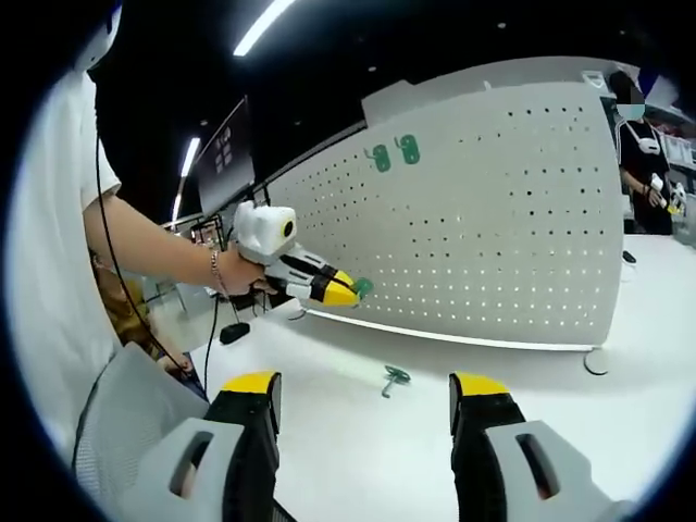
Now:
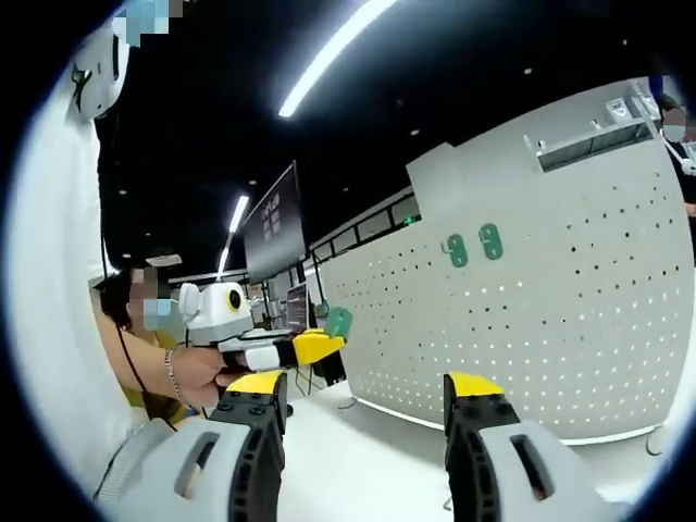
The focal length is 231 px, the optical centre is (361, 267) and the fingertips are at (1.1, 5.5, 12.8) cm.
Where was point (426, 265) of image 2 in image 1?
[355, 173]
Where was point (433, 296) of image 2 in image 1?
[361, 200]
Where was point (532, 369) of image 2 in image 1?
[470, 279]
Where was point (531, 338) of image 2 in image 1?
[466, 250]
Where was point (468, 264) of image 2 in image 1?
[390, 169]
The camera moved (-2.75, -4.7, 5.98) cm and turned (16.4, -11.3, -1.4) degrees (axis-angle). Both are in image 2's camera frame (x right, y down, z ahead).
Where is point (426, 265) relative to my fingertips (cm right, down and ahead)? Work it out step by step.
In image 1: (355, 173)
Lens distortion: too large to triangulate
Depth ~ 33.7 cm
Right of the camera ~ 9.8 cm
Down from the camera ~ -0.3 cm
From the fingertips = (right, down, depth) - fingertips = (9.8, -0.3, 33.7) - (1.1, 5.5, 12.8) = (8.7, -5.8, 20.9) cm
Between the fingers? no
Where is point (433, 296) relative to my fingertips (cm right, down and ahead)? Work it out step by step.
In image 1: (361, 200)
Lens distortion: too large to triangulate
Depth ~ 33.3 cm
Right of the camera ~ 10.8 cm
Down from the camera ~ 4.3 cm
From the fingertips = (right, down, depth) - fingertips = (10.8, 4.3, 33.3) - (1.1, 5.5, 12.8) = (9.7, -1.2, 20.5) cm
Between the fingers? no
